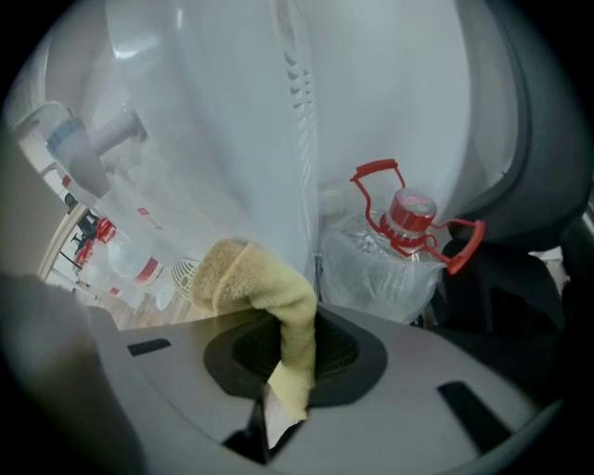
Operator: Quick check: how far is the yellow cloth at (264, 277) from the surface at (312, 307), in centimeters? Return JSON.
Robot: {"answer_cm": 3.8}
Operator: Which has the lower depth value, the surface at (419, 250) or the surface at (312, 307)? Return JSON.
Robot: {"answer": "surface at (312, 307)"}
Operator: does the camera sit more than 6 cm from the surface at (313, 300)
Return JSON.
Robot: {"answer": true}
Operator: Which would the camera see as farther away: the surface at (346, 313) or the surface at (419, 249)? Return JSON.
Robot: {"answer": "surface at (419, 249)"}
Operator: How far does the surface at (334, 349) sit from the surface at (419, 250), in centimeters? Return JSON.
Robot: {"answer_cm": 18.3}
Operator: what is distance of the yellow cloth at (264, 277) to the camera
In centimeters, please. Return JSON.
Robot: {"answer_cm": 8.0}
Operator: What's the camera's distance to the surface at (334, 349), in centimeters? Return JSON.
Robot: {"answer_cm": 7.0}
Operator: From the camera, how far is the surface at (224, 254), in centimeters? Return JSON.
Robot: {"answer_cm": 8.3}
